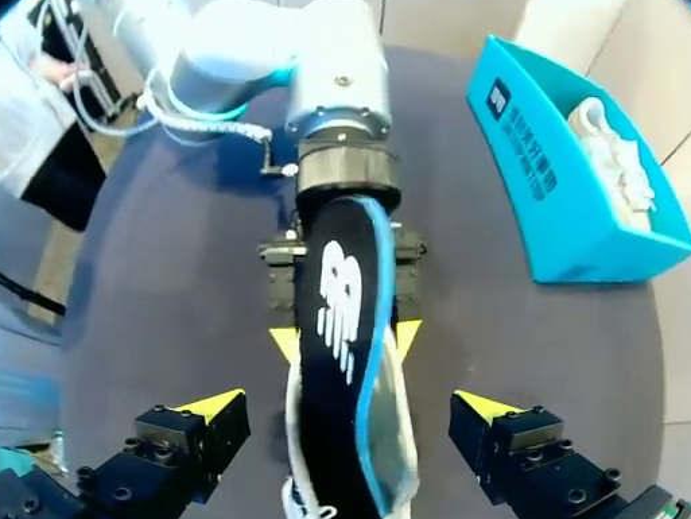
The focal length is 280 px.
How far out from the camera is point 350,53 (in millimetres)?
206

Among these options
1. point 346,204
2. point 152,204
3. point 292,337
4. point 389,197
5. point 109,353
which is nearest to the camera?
point 346,204

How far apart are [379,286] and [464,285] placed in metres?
0.20

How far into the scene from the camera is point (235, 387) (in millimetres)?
235

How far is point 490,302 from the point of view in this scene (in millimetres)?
271

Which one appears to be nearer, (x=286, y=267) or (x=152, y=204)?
(x=286, y=267)

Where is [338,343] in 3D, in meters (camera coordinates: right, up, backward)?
(-0.003, -0.038, -0.127)

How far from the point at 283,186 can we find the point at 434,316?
0.23 m

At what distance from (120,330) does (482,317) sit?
0.41m

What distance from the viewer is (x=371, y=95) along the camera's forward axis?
208mm

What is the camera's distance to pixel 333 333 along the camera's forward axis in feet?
0.43

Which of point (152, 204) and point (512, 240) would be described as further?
point (152, 204)

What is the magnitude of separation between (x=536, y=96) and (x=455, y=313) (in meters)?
0.28

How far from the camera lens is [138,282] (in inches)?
10.98

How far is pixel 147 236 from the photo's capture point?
1.000 feet

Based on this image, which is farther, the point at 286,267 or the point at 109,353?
the point at 109,353

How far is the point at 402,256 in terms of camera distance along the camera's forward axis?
0.724 ft

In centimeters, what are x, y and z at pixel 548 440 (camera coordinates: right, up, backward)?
(6.3, -5.3, -5.6)

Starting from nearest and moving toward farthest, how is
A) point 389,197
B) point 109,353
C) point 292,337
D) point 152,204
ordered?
point 389,197, point 292,337, point 109,353, point 152,204

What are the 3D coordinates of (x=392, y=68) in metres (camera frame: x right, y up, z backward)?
(0.090, 0.384, -0.466)

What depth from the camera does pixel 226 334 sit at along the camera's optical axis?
256 millimetres

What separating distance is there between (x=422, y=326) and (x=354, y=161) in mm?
173

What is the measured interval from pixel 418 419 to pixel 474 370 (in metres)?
0.07
